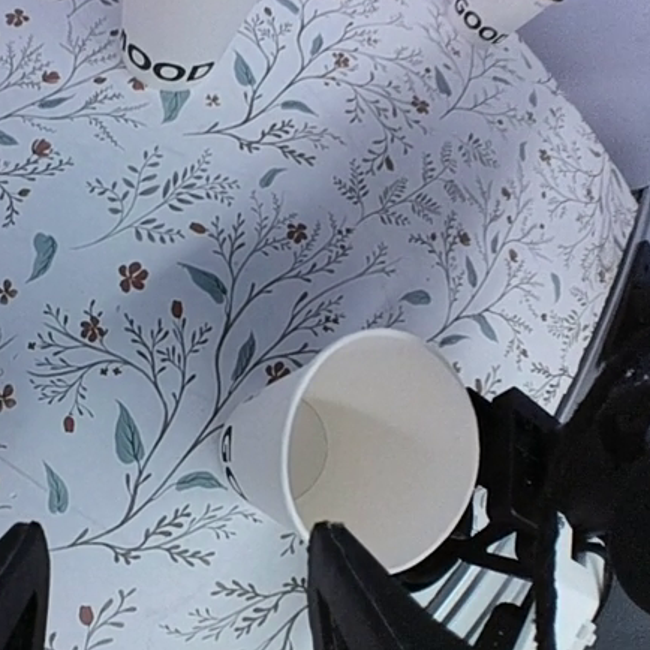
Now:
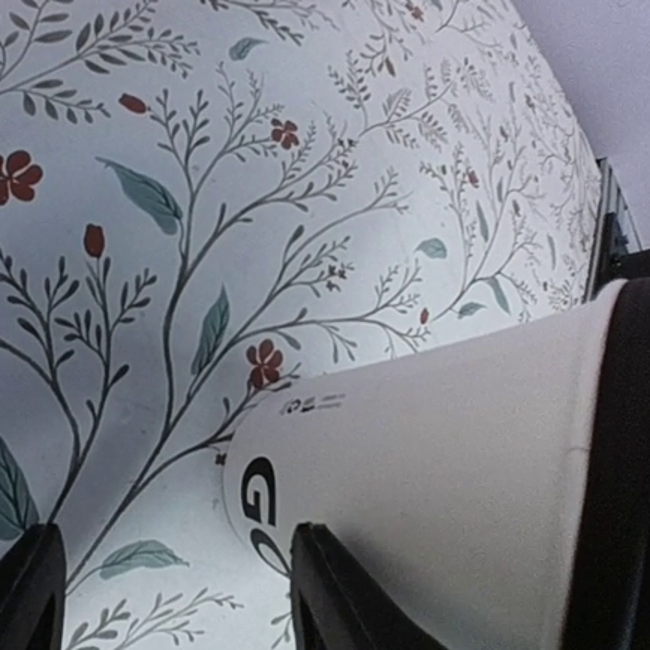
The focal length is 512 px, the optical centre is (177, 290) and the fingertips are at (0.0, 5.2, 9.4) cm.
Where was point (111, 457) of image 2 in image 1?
[184, 423]
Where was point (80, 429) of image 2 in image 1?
[168, 407]
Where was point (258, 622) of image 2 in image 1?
[271, 534]
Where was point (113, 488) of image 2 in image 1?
[184, 440]
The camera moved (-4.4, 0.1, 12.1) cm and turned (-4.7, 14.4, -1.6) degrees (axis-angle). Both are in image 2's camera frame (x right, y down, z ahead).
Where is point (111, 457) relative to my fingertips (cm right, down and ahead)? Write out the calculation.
In image 1: (184, 423)
Lens distortion: small
Without the rotation = (184, 423) rotated by (4.7, -14.4, 1.6) degrees = (51, 380)
Disparity in y = 380 − 457 = -77 px
Pixels from centre = 380 − 290 = 90 px
Depth = (focal length × move down − pixels from centre × move ahead) ÷ disparity = (512 × 0.1 − 90 × 12.1) ÷ (-77) = (51.2 − 1089) ÷ (-77) = -1037.8 ÷ (-77) = 13.5 cm
Right of the camera ≈ -1.8 cm
Down from the camera ≈ 4.6 cm
From the fingertips = (right, down, depth) − fingertips = (-1.8, 4.6, 13.5) − (0.0, 5.2, 9.4) = (-1.8, -0.6, 4.1) cm
Would closing now pinch that exact spot? no
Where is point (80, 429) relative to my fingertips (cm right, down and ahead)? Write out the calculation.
In image 1: (168, 407)
Lens distortion: small
Without the rotation = (168, 407) rotated by (4.7, -14.4, 1.6) degrees = (34, 365)
Disparity in y = 365 − 429 = -64 px
Pixels from centre = 365 − 290 = 75 px
Depth = (focal length × move down − pixels from centre × move ahead) ÷ disparity = (512 × 0.1 − 75 × 12.1) ÷ (-64) = (51.2 − 907.5) ÷ (-64) = -856.3 ÷ (-64) = 13.4 cm
Right of the camera ≈ -2.6 cm
Down from the camera ≈ 3.8 cm
From the fingertips = (right, down, depth) − fingertips = (-2.6, 3.8, 13.4) − (0.0, 5.2, 9.4) = (-2.6, -1.4, 4.0) cm
Would closing now pinch that exact spot? no
